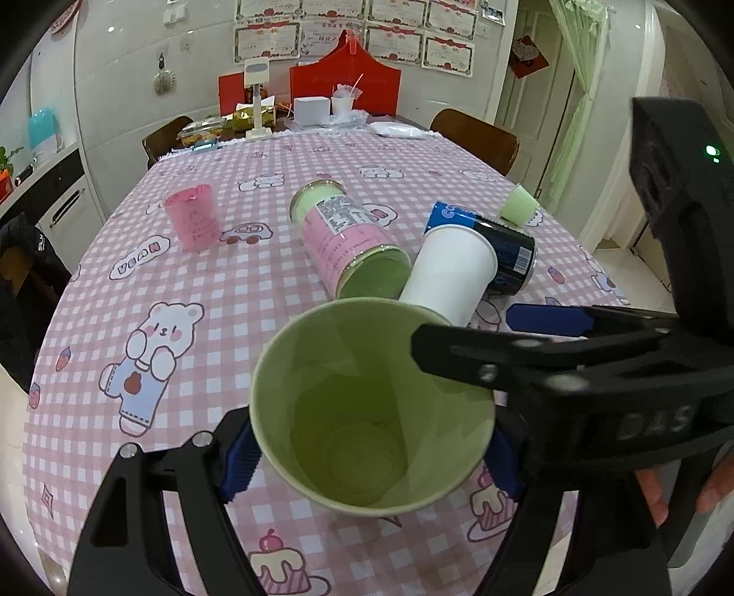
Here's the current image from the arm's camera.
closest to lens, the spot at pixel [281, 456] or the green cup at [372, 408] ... the spot at pixel [281, 456]
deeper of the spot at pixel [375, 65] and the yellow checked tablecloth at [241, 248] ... not in the image
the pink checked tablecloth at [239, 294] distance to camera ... 24.5 cm
